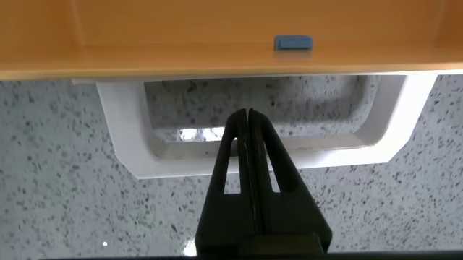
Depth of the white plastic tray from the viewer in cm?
approx. 11.1 centimetres
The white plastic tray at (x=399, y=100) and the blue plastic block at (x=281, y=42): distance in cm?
approx. 6.4 centimetres
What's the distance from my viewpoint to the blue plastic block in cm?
approx. 10.4 centimetres
